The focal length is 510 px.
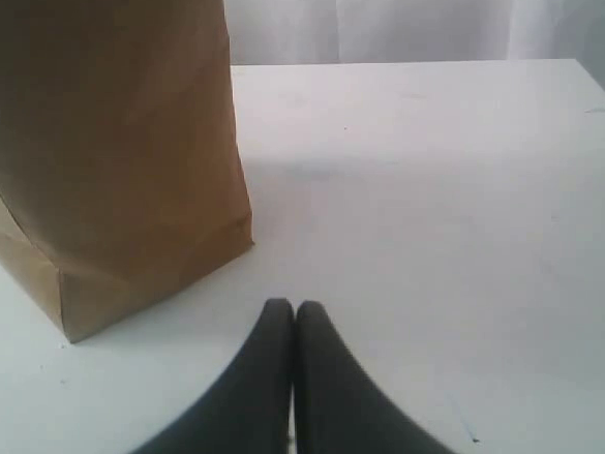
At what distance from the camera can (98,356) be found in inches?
13.08

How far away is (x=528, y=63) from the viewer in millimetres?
664

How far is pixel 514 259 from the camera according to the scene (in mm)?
370

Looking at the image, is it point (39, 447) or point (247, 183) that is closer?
point (39, 447)

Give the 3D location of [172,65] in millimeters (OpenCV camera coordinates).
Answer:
(-70, -87, 269)

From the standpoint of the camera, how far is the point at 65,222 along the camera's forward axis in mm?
276

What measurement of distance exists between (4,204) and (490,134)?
1.442 ft

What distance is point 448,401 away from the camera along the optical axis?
286 millimetres

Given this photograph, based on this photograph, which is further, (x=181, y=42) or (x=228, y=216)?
(x=228, y=216)

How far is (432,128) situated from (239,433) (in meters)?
0.518

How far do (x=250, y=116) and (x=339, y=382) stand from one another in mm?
549

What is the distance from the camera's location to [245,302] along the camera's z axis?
1.181 feet

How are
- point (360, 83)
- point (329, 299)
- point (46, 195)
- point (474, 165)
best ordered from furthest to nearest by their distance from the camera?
point (360, 83)
point (474, 165)
point (329, 299)
point (46, 195)

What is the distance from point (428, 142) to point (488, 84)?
6.31 inches

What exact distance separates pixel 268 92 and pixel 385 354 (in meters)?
0.437

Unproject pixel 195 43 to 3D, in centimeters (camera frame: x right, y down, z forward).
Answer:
(-5.8, -10.0, 27.5)

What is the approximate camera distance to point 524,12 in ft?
2.340

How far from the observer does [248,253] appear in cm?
39.9

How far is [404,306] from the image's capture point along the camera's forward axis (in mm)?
346

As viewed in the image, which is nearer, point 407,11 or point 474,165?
point 474,165

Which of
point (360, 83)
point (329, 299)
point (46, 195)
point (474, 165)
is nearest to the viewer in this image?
point (46, 195)

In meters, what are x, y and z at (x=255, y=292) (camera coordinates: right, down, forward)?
(-0.033, 0.046, 0.367)

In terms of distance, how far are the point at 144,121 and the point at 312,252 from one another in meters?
0.172
